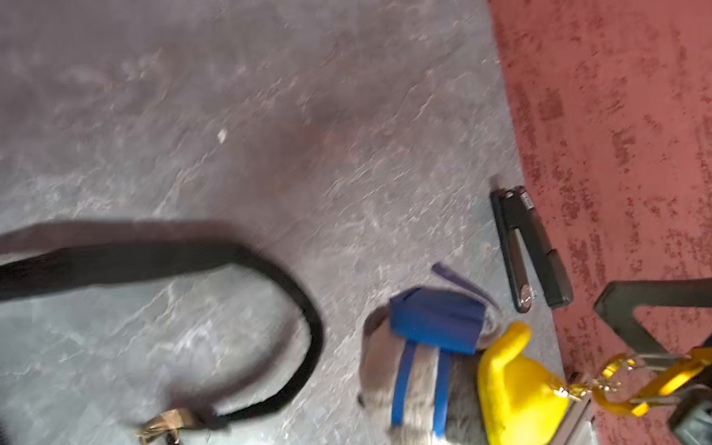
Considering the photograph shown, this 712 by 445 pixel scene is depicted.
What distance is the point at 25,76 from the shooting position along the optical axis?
0.212 meters

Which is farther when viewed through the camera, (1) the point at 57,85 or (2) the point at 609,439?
(2) the point at 609,439

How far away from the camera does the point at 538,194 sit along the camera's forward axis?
2.200ft

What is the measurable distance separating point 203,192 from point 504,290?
1.309ft

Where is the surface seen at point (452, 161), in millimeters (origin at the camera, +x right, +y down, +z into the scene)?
(105, -61, 487)

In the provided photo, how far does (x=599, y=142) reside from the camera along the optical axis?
1.986ft

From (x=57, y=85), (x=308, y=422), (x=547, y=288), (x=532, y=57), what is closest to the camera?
(x=57, y=85)

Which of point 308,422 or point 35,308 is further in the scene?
point 308,422

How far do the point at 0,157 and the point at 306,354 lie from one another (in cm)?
21.3

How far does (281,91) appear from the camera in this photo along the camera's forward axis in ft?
1.084

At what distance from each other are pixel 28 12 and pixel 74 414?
0.196 meters

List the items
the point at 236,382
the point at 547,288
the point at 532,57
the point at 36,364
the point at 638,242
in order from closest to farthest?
the point at 36,364 < the point at 236,382 < the point at 547,288 < the point at 638,242 < the point at 532,57

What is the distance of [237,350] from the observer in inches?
10.49

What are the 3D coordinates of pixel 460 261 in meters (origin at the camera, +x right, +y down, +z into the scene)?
(0.114, 0.043, 0.471)

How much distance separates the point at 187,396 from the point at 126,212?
108mm

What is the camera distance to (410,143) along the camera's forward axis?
0.438 metres

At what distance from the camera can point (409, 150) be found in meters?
0.434

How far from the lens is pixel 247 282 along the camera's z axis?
281mm

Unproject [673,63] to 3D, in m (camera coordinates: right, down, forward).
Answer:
(0.368, -0.169, 0.541)

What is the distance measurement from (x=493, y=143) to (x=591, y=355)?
0.364m

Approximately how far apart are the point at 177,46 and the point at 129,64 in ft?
0.118

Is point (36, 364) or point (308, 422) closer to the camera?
point (36, 364)

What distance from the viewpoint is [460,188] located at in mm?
492
